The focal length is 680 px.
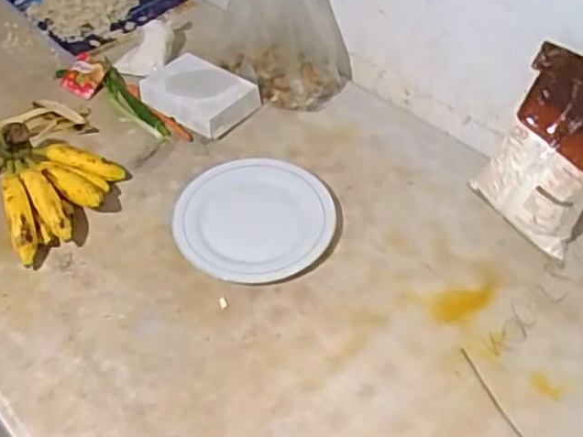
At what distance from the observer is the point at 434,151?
41.82 inches

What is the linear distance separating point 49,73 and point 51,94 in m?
0.063

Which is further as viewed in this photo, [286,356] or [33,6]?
[33,6]

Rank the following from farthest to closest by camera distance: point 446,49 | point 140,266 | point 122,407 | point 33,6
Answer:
point 33,6 → point 446,49 → point 140,266 → point 122,407

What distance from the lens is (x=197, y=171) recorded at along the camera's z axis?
1029mm

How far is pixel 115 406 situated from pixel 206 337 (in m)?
0.135

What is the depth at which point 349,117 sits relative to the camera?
3.730 feet

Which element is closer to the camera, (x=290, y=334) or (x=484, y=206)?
(x=290, y=334)

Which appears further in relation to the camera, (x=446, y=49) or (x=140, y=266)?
(x=446, y=49)

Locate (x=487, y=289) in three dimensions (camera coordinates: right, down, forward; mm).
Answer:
(249, 90, 904)

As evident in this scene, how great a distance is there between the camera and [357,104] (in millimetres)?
1156

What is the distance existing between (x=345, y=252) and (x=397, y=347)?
156 millimetres

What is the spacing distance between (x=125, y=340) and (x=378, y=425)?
1.045ft

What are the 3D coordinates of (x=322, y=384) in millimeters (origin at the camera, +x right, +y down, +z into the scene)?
(34, 194, 819)

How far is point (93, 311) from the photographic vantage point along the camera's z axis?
2.851 feet

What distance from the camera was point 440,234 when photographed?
96.0cm

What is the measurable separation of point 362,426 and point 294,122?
0.527 meters

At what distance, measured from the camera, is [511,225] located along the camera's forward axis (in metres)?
0.937

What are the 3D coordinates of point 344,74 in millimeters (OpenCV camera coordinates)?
(92, -257, 1205)

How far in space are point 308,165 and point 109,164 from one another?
306 millimetres

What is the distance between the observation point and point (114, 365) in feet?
2.707

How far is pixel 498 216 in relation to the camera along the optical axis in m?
0.968

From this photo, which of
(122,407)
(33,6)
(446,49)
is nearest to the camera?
(122,407)
